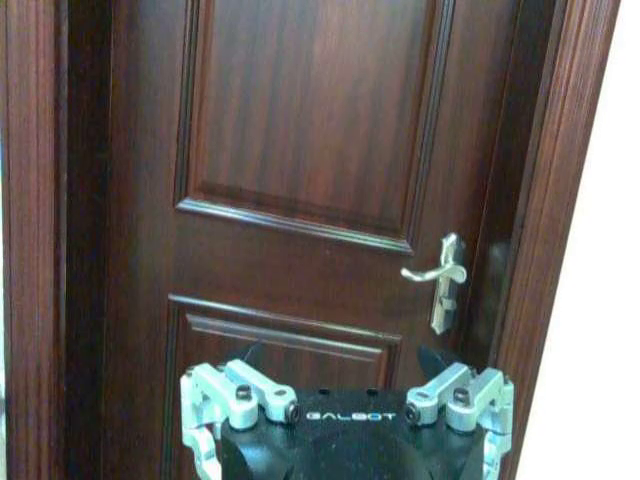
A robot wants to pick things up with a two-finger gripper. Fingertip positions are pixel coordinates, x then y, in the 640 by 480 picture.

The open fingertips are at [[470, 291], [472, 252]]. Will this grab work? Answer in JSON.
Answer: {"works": false, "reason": "misses"}

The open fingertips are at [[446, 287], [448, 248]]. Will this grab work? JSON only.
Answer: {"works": true}

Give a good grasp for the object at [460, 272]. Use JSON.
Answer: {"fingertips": [[429, 284], [430, 252]]}

